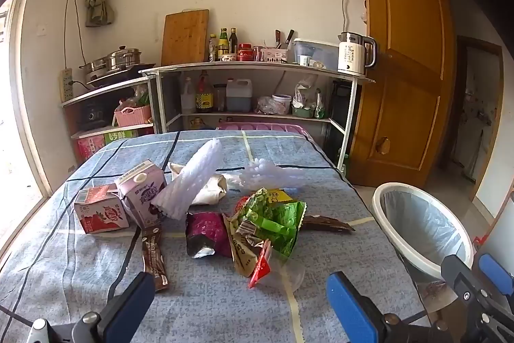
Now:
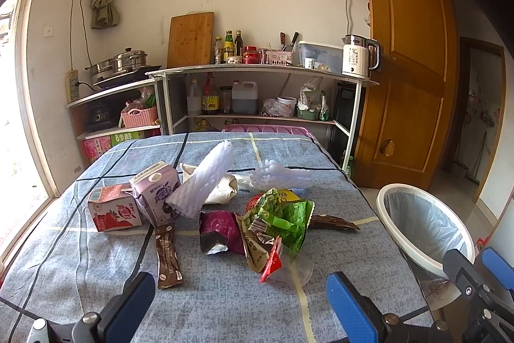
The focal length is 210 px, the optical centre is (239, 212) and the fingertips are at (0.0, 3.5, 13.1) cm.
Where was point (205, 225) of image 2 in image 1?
[191, 227]
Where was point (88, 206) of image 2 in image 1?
[75, 207]
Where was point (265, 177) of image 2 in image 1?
[255, 177]
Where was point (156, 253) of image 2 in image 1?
[142, 256]
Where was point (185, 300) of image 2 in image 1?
[170, 306]
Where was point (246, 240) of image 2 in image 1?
[233, 243]
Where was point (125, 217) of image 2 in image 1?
[112, 218]
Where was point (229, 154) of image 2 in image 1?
[217, 152]
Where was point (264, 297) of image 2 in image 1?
[252, 303]
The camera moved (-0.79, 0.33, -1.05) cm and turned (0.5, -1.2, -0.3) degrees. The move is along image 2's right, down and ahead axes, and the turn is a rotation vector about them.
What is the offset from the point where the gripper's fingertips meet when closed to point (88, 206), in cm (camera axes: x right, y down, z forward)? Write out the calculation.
Same point in image 1: (75, 207)
Lens distortion: too large to triangulate
Depth by eye ~ 22.0 cm
Right of the camera ~ -19.6 cm
Down from the camera ~ -0.9 cm
From the fingertips = (right, down, depth) - fingertips = (-19.6, -0.9, 22.0) - (0.0, 3.5, 13.1) = (-19.6, -4.4, 8.9) cm
Would closing now pinch that exact spot? no
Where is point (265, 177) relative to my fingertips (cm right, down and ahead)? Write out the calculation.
Same point in image 1: (255, 177)
Lens distortion: small
With the camera's turn undone = (255, 177) rotated by (-0.5, 1.2, 0.3) degrees = (260, 179)
Disparity in x = 260 - 265 = -5 px, too small to triangulate
Depth by eye ~ 24.5 cm
Right of the camera = (x - centre x) * depth / focal length = (265 - 239) * 24.5 / 210 = 3.0 cm
Down from the camera = (y - centre y) * depth / focal length = (177 - 212) * 24.5 / 210 = -4.1 cm
From the fingertips = (right, down, depth) - fingertips = (3.0, -4.1, 24.5) - (0.0, 3.5, 13.1) = (3.0, -7.6, 11.4) cm
Would closing now pinch that exact spot? no
